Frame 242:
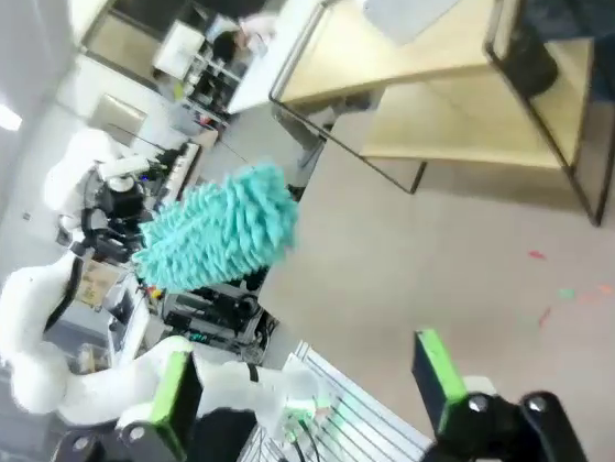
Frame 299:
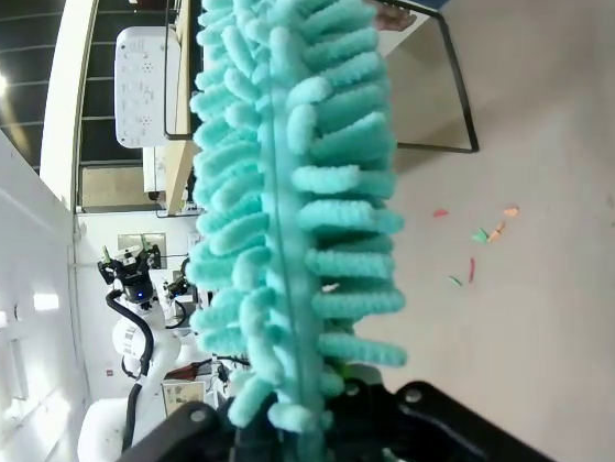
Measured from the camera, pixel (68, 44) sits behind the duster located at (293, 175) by 167.5 inches.
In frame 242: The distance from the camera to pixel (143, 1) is 182.2 inches.
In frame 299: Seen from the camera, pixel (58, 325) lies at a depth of 167.3 inches.
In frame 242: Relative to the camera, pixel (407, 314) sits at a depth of 26.8 inches.
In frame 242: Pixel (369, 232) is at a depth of 33.2 inches.
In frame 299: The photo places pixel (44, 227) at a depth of 160.2 inches.
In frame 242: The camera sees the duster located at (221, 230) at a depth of 14.2 inches.
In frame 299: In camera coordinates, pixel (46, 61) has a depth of 166.1 inches.
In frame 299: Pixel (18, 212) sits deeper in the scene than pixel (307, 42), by 124.2 inches.
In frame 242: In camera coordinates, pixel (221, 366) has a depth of 33.7 inches.
